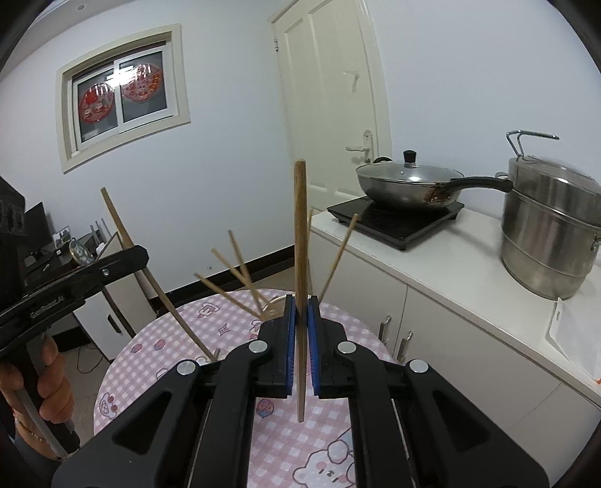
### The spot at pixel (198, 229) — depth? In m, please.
~1.579m.

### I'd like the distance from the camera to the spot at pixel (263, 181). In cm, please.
~167.9cm.

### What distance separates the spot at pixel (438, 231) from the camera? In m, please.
~0.532m.

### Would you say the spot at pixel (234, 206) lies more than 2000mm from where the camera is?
No.

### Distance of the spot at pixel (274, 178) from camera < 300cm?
Yes.

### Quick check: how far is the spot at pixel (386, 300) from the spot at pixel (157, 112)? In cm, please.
~173.7cm.

